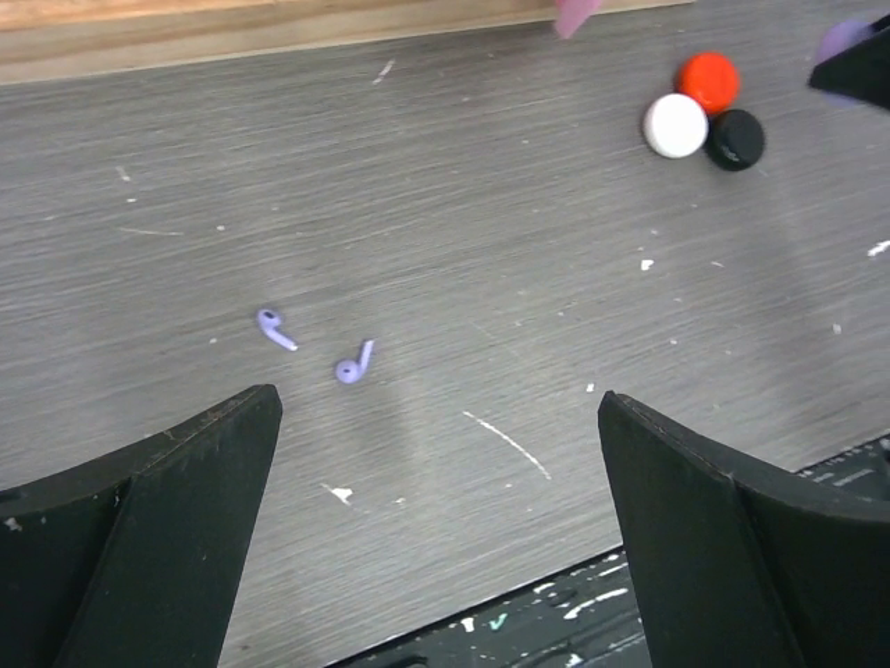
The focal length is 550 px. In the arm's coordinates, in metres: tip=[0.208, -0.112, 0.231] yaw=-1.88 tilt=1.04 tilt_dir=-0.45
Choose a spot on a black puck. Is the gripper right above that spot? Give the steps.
Black puck: pixel (737, 139)
Going straight down, the gripper lands at: (362, 406)
Error right in the image ≈ 0.285 m
Error up in the image ≈ 0.211 m
Image right, in the arm's axes = (cos(yaw), sin(yaw)) = (cos(-1.88), sin(-1.88)) = (-0.304, -0.953)
Image up, in the arm's axes = (-sin(yaw), cos(yaw)) = (0.953, -0.304)
Move = error right × image right + error up × image up = 0.285 × (-0.304, -0.953) + 0.211 × (0.953, -0.304) = (0.114, -0.336) m
New position = tip + move = (0.208, -0.112) + (0.114, -0.336) = (0.322, -0.448) m
Distance to move = √(0.114² + (-0.336)²) = 0.355 m
Lined up (within 0.02 m)? 0.355 ≥ 0.02, so no
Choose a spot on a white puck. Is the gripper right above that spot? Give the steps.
White puck: pixel (675, 124)
Going straight down, the gripper lands at: (362, 406)
Error right in the image ≈ 0.229 m
Error up in the image ≈ 0.216 m
Image right, in the arm's axes = (cos(yaw), sin(yaw)) = (cos(-1.88), sin(-1.88)) = (-0.304, -0.953)
Image up, in the arm's axes = (-sin(yaw), cos(yaw)) = (0.953, -0.304)
Move = error right × image right + error up × image up = 0.229 × (-0.304, -0.953) + 0.216 × (0.953, -0.304) = (0.136, -0.284) m
New position = tip + move = (0.208, -0.112) + (0.136, -0.284) = (0.344, -0.396) m
Distance to move = √(0.136² + (-0.284)²) = 0.315 m
Lined up (within 0.02 m)? 0.315 ≥ 0.02, so no
